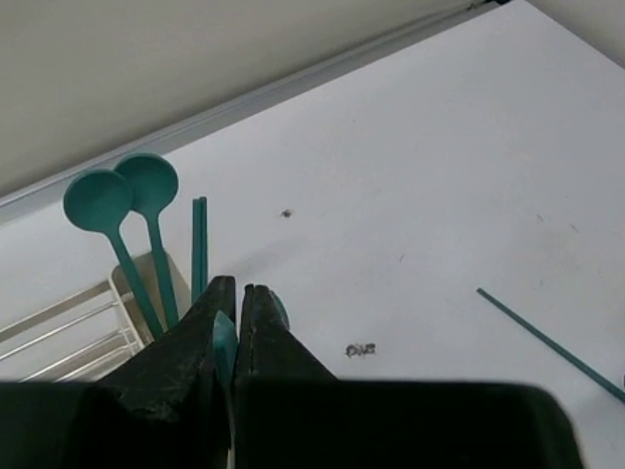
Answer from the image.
The real-world distance between the surface at x=274, y=362 and the surface at x=94, y=260 is approximately 20.1 inches.
The z-distance from the camera to the surface at x=155, y=40 is 22.7 inches.
From the surface at x=349, y=176 to the surface at x=160, y=80 it is 9.5 inches.
The surface at x=94, y=260 appears at a camera distance of 21.8 inches.
From the look of it, the surface at x=182, y=4 is 22.2 inches from the camera.
In this photo, of the surface at x=160, y=80 and the surface at x=274, y=362, the more distant one is the surface at x=160, y=80.
The surface at x=349, y=176 lies at roughly 25.4 inches from the camera.
